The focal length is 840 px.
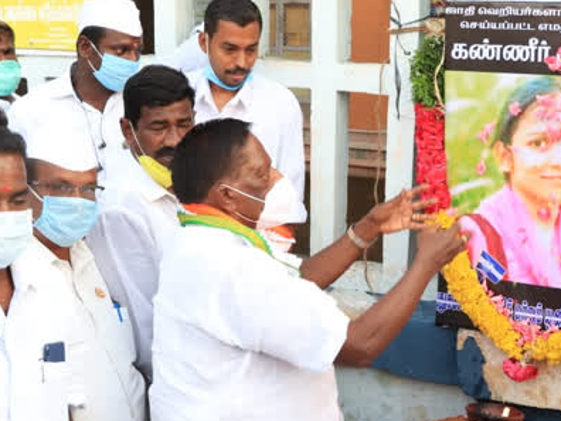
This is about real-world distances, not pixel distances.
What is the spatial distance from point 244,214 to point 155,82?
1.03 m

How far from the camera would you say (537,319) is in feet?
11.0

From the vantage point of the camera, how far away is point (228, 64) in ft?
12.4

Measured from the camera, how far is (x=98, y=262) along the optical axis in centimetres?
326

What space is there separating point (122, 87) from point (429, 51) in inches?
56.0

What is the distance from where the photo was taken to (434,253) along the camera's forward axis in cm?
254

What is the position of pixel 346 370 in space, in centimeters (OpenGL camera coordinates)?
(33, -79, -410)

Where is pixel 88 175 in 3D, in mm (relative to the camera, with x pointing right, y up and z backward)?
(-632, 115, -2827)

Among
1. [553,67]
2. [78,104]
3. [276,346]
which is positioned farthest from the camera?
[78,104]

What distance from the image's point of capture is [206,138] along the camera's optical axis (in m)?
2.42

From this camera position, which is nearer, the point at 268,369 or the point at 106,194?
the point at 268,369

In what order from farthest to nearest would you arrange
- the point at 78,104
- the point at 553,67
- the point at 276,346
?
1. the point at 78,104
2. the point at 553,67
3. the point at 276,346

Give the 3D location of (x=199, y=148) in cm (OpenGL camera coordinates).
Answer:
(-23, 18, -241)

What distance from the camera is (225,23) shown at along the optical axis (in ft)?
12.2

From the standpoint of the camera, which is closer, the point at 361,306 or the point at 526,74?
the point at 526,74

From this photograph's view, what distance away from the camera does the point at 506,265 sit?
133 inches

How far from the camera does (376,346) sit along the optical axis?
7.86 feet

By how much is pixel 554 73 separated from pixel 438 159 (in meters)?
0.58

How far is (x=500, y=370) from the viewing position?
352cm

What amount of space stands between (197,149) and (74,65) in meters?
1.81

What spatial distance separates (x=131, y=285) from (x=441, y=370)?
4.76 feet

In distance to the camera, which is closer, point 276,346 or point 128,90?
point 276,346

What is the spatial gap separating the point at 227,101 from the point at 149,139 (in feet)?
2.23
